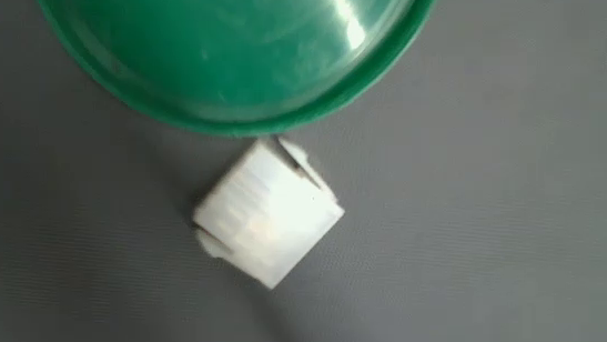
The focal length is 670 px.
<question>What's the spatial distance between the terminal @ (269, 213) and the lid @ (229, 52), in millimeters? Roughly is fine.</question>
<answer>roughly 36mm</answer>
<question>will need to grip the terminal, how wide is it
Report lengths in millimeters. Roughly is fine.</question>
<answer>My estimate is 29mm.</answer>
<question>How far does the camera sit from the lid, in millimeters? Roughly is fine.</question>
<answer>The camera is 144mm from the lid.</answer>
